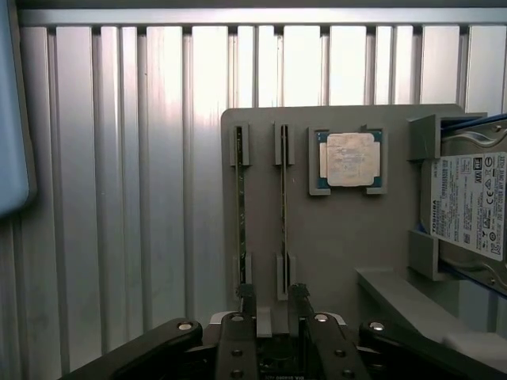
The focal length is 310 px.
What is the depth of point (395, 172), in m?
0.266
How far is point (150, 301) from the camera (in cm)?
28.5
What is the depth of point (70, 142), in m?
0.277
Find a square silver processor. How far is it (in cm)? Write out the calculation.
Location: (351, 164)
Edge pixels: (321, 159), (379, 159)
Size in the image = 379 - 321 = 58 px
Real size ≈ 4.8 cm
Depth = focal length · real size / size in the image = 310 · 4.8 / 58 = 25.7 cm
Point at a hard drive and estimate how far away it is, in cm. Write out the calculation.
Location: (462, 182)
Edge pixels: (463, 123), (463, 275)
Size in the image = 275 - 123 = 152 px
Real size ≈ 10.4 cm
Depth = focal length · real size / size in the image = 310 · 10.4 / 152 = 21.2 cm
